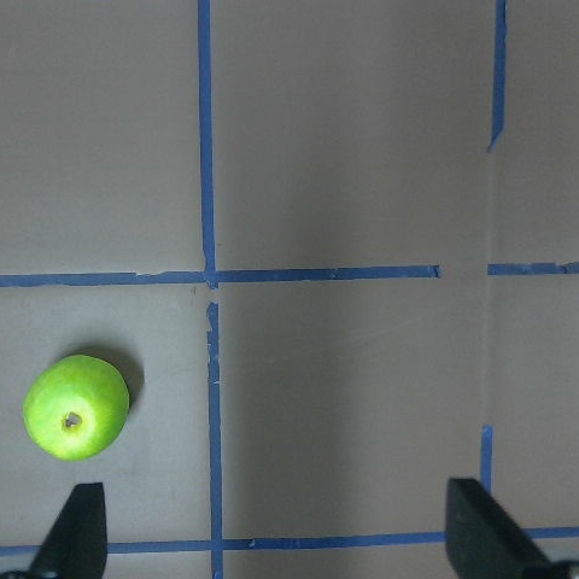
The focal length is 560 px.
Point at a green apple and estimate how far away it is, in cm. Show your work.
Pixel: (76, 403)
Edge pixels: (39, 445), (115, 369)
Apparent span = √((115 − 39)² + (445 − 369)²) = 107 px
Real span ≈ 7.9 cm
Distance from the camera = focal length × real span / apparent span = 560 × 7.9 / 107 = 41.3 cm
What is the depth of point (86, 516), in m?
0.127
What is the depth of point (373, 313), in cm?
48.0
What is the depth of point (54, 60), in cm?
43.9
